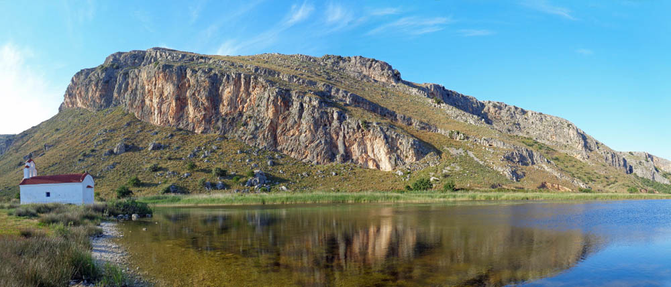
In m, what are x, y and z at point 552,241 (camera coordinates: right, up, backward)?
(10.70, -4.81, -17.69)

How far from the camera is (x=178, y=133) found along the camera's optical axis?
7844 centimetres

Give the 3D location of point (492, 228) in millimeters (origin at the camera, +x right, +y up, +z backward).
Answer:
(9423, -5123, -21484)

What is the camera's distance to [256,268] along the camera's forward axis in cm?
1320

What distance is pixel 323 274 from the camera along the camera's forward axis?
12242 mm

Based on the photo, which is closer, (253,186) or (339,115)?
(253,186)

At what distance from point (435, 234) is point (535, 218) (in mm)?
11325

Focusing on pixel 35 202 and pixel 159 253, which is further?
pixel 35 202

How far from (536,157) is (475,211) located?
49617 millimetres

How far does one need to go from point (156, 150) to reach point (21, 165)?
30002 mm

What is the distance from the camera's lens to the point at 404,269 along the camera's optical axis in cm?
1262

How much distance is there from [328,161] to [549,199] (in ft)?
127

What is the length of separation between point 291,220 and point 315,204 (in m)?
18.5

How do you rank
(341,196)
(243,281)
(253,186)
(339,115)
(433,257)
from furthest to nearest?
(339,115)
(253,186)
(341,196)
(433,257)
(243,281)

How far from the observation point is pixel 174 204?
160ft

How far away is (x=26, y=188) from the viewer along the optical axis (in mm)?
37562

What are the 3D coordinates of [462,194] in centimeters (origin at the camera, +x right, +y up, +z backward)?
(1764, -712, -4978)

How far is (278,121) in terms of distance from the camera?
77875mm

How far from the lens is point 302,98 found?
7900 centimetres

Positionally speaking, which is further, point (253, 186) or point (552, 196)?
point (253, 186)

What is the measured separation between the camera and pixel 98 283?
33.3ft

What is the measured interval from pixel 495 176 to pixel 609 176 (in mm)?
38822

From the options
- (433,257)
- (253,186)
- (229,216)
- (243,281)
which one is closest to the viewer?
(243,281)
